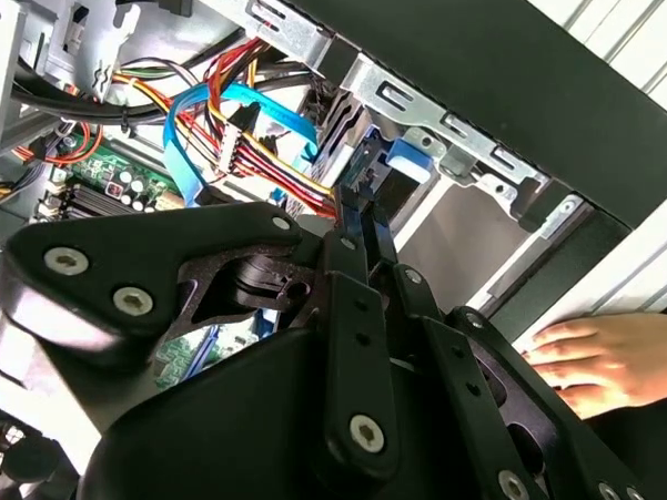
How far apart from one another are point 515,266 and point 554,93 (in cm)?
6.9

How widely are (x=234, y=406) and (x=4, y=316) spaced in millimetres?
39

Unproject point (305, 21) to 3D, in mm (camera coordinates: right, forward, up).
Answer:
(-8, 131, 69)

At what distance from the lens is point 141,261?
76 millimetres

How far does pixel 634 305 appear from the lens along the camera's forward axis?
409 mm

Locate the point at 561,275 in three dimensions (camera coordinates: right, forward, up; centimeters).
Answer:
(9.0, 17.5, -1.0)

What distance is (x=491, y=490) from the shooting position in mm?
65

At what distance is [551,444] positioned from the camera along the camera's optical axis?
95mm

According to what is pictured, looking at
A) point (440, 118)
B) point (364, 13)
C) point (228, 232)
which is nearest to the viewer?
point (228, 232)

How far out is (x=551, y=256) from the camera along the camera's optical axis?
0.565 feet

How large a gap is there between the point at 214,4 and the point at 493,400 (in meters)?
0.129

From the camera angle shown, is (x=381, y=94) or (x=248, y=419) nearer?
(x=248, y=419)

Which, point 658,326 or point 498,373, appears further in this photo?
point 658,326

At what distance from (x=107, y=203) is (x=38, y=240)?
0.909 ft

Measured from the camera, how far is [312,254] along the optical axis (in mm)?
119

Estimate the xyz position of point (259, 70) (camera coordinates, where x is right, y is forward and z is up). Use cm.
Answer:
(-3.8, 22.5, 9.3)

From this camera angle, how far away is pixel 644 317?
1.339ft

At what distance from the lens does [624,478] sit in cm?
8.8

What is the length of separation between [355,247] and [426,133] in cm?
6.2

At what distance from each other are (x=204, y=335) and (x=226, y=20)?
257mm

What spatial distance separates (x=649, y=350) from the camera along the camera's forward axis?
38.7 cm

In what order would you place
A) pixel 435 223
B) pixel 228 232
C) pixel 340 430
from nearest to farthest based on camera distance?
1. pixel 340 430
2. pixel 228 232
3. pixel 435 223

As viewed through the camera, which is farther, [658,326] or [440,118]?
[658,326]
